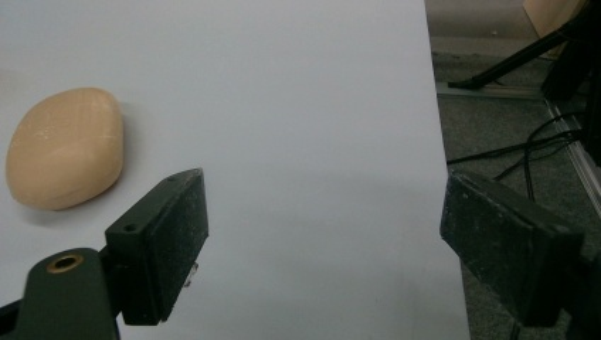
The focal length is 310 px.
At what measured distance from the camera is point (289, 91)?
0.676ft

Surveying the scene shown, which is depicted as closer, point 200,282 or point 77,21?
point 200,282

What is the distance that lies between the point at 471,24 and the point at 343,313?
1689mm

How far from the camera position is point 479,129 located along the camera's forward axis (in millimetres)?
1017

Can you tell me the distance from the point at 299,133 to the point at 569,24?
113.0 cm

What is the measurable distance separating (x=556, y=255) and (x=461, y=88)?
4.166 ft

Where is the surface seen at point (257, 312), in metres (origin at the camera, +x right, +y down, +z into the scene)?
(-0.016, 0.054, 0.117)

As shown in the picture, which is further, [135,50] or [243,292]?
[135,50]

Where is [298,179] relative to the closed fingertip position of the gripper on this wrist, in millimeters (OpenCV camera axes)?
(-10, -2, 44)

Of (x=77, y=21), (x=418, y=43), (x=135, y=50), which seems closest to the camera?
(x=418, y=43)

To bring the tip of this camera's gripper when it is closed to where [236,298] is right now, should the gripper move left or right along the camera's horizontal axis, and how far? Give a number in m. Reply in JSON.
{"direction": "left", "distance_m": 0.034}

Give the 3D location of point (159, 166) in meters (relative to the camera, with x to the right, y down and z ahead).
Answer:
(-0.078, -0.002, 0.171)

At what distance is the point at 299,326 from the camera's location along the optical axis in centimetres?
11.2

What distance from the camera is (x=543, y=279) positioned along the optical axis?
62 mm

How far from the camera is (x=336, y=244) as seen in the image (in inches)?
5.19

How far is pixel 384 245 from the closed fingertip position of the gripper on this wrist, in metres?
0.041

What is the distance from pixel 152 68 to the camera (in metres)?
0.247

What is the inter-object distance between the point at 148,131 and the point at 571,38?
118.5cm

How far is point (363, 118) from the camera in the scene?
182mm

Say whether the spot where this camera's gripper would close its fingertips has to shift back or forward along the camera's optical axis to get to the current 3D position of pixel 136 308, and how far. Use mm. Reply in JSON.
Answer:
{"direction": "back", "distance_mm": 46}

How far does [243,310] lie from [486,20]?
1.763 meters

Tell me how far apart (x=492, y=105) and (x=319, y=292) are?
3.961 ft

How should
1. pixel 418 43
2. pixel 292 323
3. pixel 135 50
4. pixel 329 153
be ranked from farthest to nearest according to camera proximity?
pixel 135 50
pixel 418 43
pixel 329 153
pixel 292 323

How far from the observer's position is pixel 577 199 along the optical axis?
0.827 metres

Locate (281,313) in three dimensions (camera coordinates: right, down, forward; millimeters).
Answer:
(-7, 54, 115)

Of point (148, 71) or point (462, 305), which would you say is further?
point (148, 71)

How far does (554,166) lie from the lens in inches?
35.38
